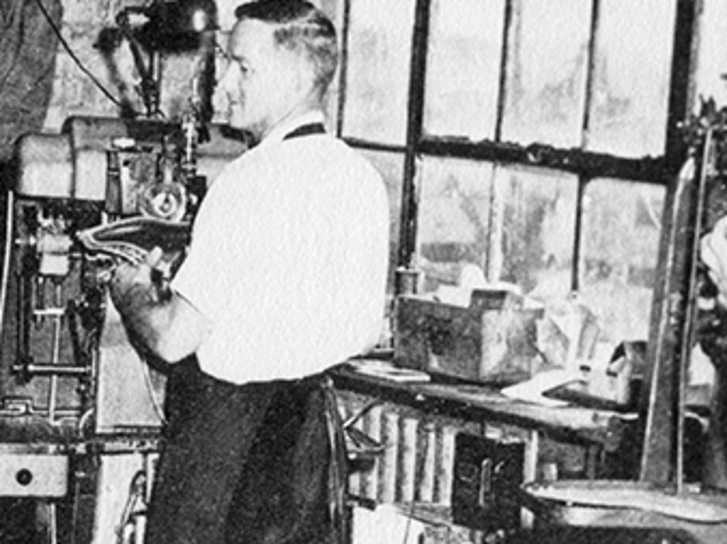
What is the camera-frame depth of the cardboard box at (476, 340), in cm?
477.7
